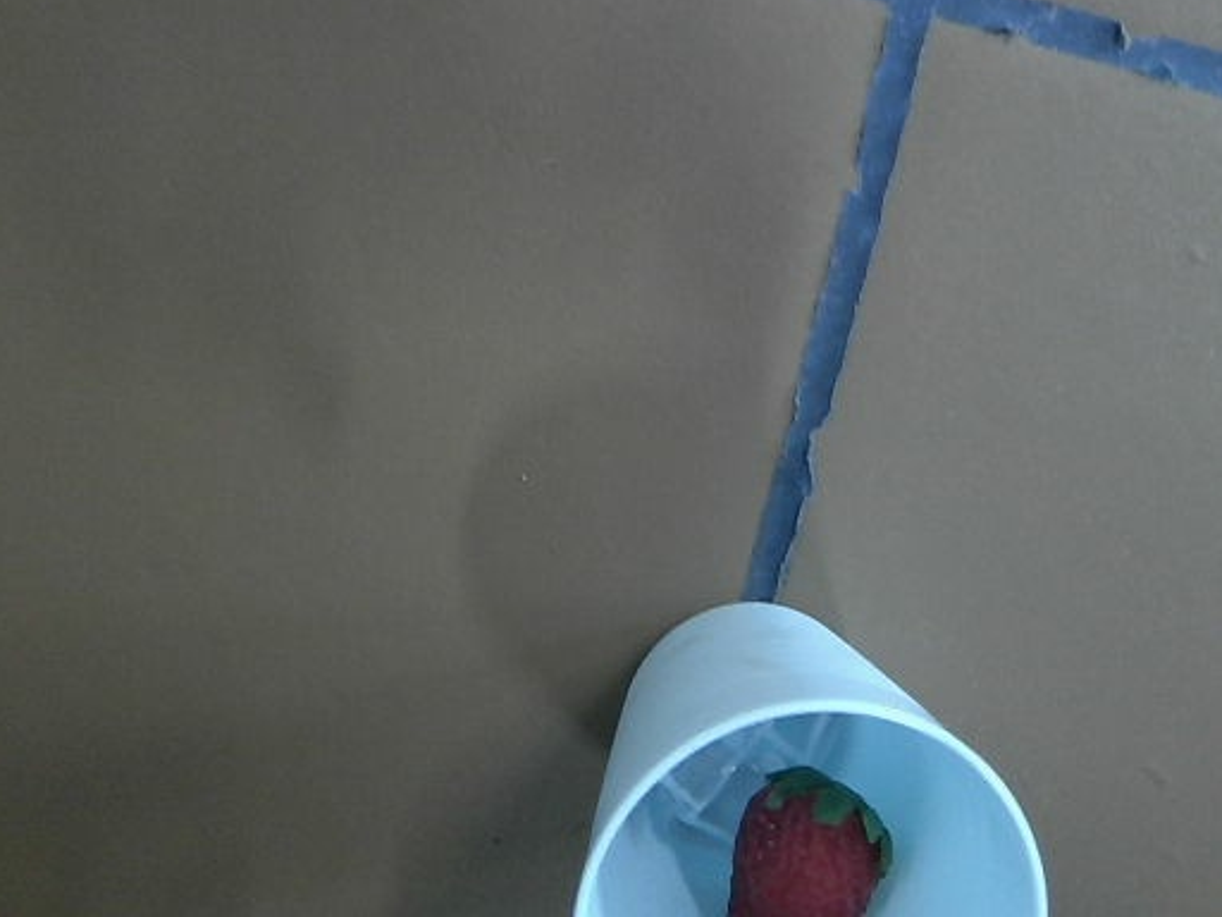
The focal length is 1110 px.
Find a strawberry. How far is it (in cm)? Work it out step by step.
Pixel: (805, 856)
Edge pixels: (738, 842), (889, 842)
Size in the image = 889 − 738 = 151 px
Physical size ≈ 3.1 cm
Depth = focal length × physical size / size in the image = 1110 × 3.1 / 151 = 22.8 cm
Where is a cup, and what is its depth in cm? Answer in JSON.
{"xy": [664, 727], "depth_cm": 18.7}
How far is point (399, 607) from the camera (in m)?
0.250
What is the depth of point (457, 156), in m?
0.242
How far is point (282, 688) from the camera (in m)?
0.249
